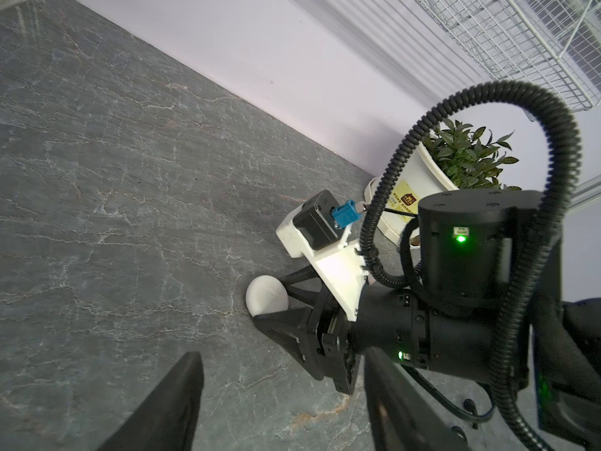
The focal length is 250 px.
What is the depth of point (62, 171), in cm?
25.3
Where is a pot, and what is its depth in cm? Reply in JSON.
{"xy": [417, 183], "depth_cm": 43.0}
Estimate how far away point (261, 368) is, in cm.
25.2
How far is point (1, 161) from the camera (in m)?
0.231
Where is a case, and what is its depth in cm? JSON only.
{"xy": [266, 299], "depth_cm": 27.4}
